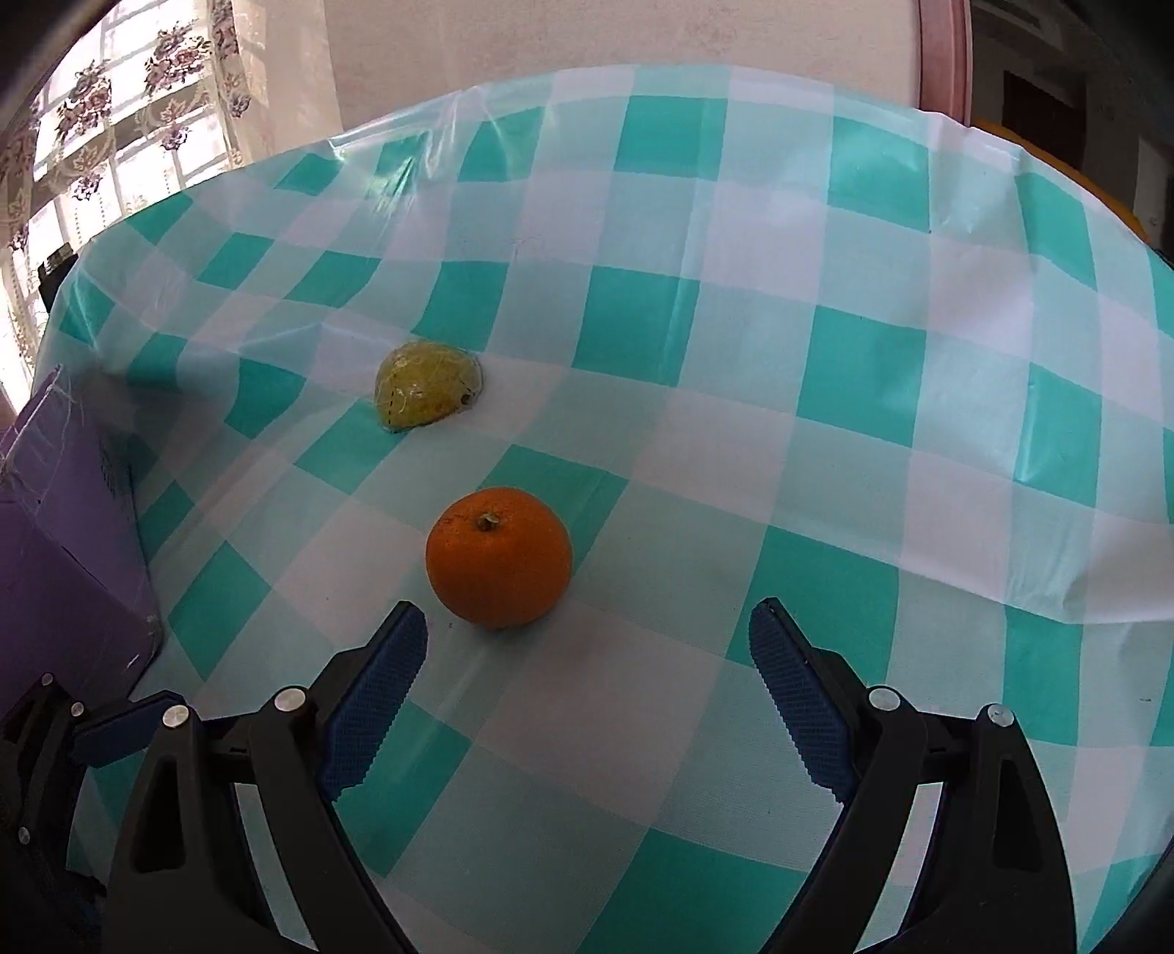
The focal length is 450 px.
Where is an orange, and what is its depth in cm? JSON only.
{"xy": [499, 551], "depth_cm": 12.2}
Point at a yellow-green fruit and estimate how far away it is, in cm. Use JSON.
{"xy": [425, 382], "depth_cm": 20.4}
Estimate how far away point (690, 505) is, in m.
0.169
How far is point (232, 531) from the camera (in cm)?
17.8
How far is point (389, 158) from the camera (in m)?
0.267
